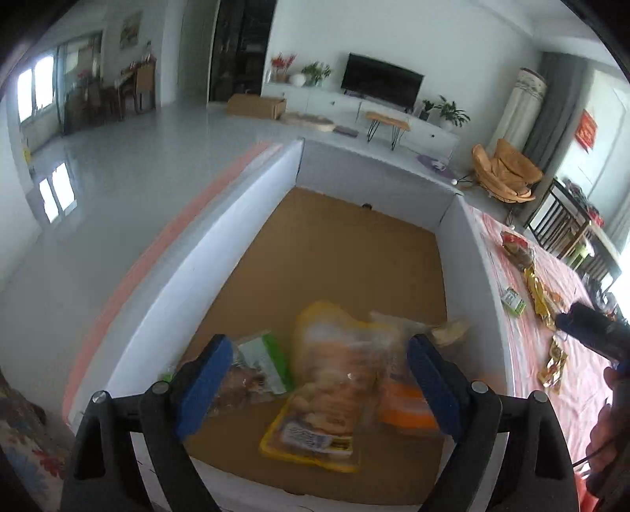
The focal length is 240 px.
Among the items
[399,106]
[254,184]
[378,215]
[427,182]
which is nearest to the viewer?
[254,184]

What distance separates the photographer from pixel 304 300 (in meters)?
0.283

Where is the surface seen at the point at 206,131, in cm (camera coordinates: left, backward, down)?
(123.2, -212.6, -150.6)

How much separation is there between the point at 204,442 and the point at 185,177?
1863 millimetres

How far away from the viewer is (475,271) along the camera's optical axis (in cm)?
25.6

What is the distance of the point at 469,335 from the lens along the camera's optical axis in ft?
0.742

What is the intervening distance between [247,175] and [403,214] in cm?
29.1

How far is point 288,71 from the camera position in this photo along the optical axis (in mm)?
2313

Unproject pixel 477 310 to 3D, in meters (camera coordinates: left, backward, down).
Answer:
(-0.178, -0.228, 0.046)

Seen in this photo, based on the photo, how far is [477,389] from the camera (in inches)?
2.53

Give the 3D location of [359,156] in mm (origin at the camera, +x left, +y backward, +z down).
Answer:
(-69, -378, -192)

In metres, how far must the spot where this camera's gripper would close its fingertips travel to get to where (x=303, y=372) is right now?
0.088

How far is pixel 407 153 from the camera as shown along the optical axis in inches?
95.13

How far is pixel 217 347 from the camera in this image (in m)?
0.093

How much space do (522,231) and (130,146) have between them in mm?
4381

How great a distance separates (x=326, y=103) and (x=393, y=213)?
2.690 m

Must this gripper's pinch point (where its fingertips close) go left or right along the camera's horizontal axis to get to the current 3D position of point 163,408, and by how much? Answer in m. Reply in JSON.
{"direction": "left", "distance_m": 0.049}

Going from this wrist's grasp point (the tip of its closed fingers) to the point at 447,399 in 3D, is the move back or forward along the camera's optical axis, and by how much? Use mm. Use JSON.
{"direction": "back", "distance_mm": 63}

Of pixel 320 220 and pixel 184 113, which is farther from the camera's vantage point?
pixel 184 113

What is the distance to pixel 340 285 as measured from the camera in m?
0.308

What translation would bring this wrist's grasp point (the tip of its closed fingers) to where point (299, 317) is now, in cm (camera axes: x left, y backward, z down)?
(2.2, -13.4, 1.8)

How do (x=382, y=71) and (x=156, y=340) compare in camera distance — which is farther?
(x=382, y=71)

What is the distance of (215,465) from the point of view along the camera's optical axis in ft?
0.477

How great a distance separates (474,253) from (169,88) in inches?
175.00

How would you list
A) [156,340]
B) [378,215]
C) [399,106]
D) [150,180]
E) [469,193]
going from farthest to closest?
[399,106], [469,193], [150,180], [378,215], [156,340]

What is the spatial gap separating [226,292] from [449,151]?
300.9cm

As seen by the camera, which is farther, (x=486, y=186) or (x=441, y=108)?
(x=441, y=108)
